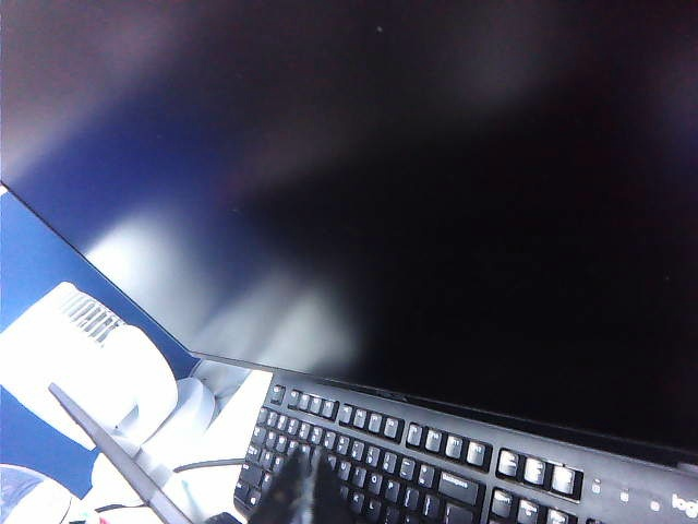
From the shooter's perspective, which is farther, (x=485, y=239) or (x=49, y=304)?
(x=49, y=304)

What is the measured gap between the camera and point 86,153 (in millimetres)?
314

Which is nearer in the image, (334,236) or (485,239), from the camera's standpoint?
(485,239)

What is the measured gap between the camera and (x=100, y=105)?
0.261 meters

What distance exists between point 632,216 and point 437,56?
0.255 feet

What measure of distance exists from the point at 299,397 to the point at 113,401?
11.87 inches

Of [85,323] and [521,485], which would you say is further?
[85,323]

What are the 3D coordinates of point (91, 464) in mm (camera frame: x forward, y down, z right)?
(848, 347, -450)

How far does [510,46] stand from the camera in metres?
0.134

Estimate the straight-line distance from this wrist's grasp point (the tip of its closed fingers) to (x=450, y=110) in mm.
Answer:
111

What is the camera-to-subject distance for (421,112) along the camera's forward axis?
16.3 cm

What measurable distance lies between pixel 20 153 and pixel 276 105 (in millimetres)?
290

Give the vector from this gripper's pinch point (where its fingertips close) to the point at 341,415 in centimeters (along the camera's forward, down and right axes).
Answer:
(38.7, 11.3, -0.4)

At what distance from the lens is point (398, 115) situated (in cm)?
16.8

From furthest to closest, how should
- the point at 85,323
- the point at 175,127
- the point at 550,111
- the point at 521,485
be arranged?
the point at 85,323
the point at 521,485
the point at 175,127
the point at 550,111

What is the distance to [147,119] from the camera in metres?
0.248

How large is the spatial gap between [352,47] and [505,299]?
0.393 ft

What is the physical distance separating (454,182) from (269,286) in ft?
0.582

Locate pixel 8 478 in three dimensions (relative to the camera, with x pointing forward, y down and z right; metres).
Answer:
(0.468, 0.207, -0.330)

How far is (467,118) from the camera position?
0.512ft

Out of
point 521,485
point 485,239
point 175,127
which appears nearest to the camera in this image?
point 485,239

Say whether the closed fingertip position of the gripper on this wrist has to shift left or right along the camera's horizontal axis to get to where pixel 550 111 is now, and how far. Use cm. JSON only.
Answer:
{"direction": "right", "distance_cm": 6.5}

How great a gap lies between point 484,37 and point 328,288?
175 millimetres

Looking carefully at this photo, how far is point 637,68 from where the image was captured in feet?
0.405

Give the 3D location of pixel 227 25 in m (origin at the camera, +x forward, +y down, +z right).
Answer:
(0.176, -0.083, -0.045)

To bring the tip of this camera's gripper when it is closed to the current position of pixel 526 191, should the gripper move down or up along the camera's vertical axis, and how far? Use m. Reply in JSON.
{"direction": "up", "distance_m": 0.060}

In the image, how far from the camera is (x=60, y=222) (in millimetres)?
454
